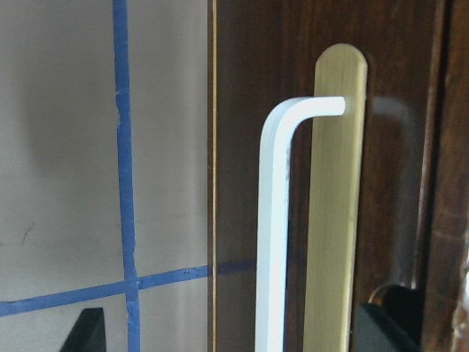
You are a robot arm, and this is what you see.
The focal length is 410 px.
* **the white handle side-to-side offset:** 0.020 meters to the right
* **the white handle vertical misalignment, end effector frame:** 0.073 meters up
